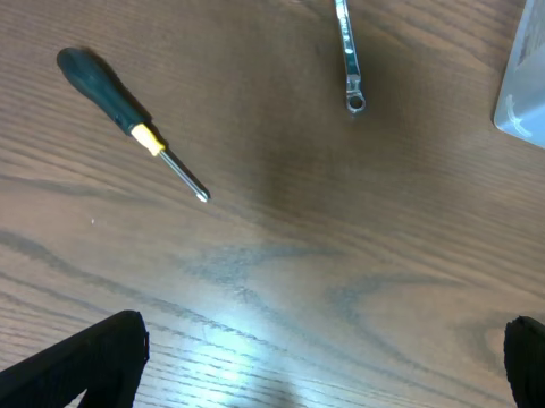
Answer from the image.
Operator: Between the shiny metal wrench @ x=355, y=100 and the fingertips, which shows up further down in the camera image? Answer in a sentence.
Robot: The fingertips are further down in the camera image.
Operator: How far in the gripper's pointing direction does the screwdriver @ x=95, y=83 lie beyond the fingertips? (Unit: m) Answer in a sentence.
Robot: Ignoring sideways offset, the screwdriver @ x=95, y=83 is ahead of the fingertips along the approach axis by 0.204 m.
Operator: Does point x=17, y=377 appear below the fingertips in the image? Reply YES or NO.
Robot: YES.
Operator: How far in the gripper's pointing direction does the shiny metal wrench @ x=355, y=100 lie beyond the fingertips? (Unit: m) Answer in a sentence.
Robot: Ignoring sideways offset, the shiny metal wrench @ x=355, y=100 is ahead of the fingertips along the approach axis by 0.235 m.
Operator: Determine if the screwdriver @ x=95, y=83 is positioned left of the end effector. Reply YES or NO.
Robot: YES
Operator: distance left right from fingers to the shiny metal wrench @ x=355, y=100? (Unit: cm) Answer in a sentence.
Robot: The left/right displacement of the shiny metal wrench @ x=355, y=100 relative to the tool tip is 2.4 cm right.
